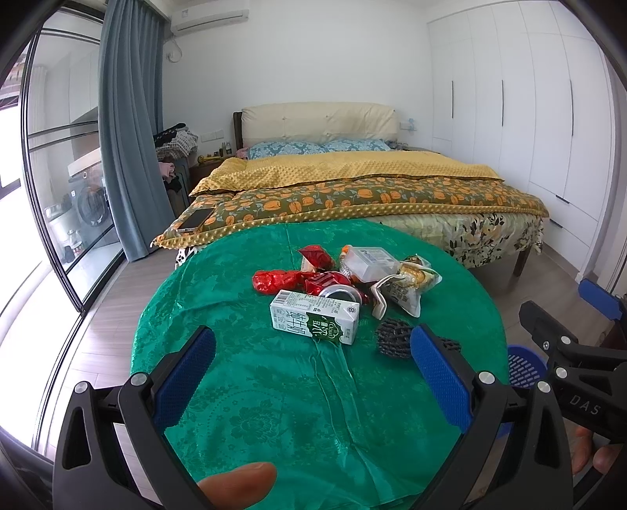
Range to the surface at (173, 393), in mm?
I'd estimate 67 millimeters.
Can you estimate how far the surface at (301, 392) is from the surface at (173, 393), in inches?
8.8 inches
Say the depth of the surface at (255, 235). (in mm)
I'd say 608 millimeters.
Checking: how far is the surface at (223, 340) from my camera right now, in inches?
Close to 13.0 inches.
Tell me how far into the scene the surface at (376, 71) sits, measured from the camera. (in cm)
I'd estimate 203.2 centimeters.
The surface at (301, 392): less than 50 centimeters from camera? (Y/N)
Y
